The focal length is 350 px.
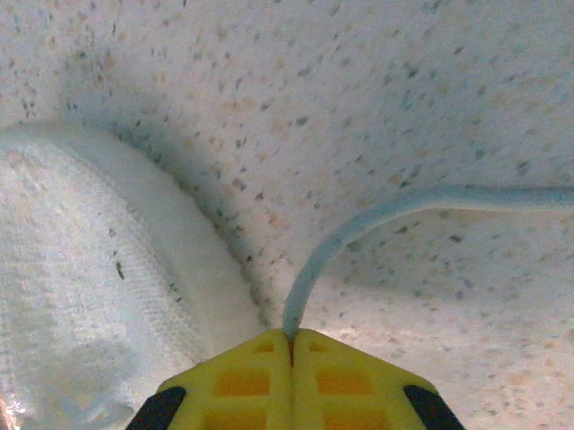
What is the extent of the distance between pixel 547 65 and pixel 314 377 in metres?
0.084

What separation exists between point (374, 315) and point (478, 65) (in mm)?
73

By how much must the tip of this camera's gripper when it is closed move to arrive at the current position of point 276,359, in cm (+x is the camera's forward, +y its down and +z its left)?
(-1.9, -0.5, 0.4)

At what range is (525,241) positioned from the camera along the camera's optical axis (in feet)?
0.289

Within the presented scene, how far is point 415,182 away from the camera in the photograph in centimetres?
9.3

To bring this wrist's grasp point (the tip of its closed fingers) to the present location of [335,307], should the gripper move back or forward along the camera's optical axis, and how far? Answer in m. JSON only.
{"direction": "forward", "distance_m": 0.019}

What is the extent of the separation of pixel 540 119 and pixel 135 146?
0.389ft

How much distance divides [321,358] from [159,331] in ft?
0.178

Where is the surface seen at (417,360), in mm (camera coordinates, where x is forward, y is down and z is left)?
(108, 44, -40)

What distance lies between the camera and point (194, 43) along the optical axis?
0.103 m

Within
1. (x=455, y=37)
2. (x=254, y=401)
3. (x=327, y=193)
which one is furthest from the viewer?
(x=327, y=193)

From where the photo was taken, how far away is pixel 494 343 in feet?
0.322

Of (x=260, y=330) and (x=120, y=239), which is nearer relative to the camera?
(x=120, y=239)

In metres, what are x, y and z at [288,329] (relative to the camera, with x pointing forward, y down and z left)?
(0.090, 0.028, 0.000)

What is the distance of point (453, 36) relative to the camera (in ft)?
0.266

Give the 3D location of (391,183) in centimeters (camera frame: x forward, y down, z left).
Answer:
(9.5, -1.0, -2.8)

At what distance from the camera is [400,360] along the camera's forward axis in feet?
0.360

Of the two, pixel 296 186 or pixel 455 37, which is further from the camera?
pixel 296 186

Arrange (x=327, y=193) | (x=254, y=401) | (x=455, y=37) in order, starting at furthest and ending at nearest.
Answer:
1. (x=327, y=193)
2. (x=455, y=37)
3. (x=254, y=401)

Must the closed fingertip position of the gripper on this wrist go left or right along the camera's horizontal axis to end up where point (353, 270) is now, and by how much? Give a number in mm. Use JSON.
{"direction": "right", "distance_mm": 18}

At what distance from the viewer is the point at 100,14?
111mm

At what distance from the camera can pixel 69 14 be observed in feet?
0.378

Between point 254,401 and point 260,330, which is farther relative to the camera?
point 260,330

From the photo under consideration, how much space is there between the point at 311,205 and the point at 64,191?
0.234ft

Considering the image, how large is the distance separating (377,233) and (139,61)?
0.092 m

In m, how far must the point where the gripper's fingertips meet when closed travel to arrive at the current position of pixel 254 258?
0.035

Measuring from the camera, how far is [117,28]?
11.0cm
